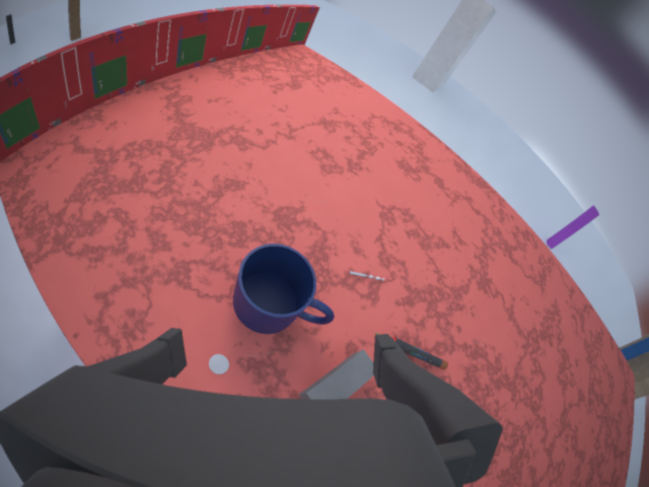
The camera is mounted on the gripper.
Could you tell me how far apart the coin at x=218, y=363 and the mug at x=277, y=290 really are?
12.0cm
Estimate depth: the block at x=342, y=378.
31.7cm
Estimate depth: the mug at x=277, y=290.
37.6cm
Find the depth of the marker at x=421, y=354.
39.0cm
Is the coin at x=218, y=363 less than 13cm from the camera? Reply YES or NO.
NO
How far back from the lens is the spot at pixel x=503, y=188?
227.9cm
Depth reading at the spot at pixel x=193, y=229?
37.8cm
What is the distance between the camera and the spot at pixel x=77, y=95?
36.3cm
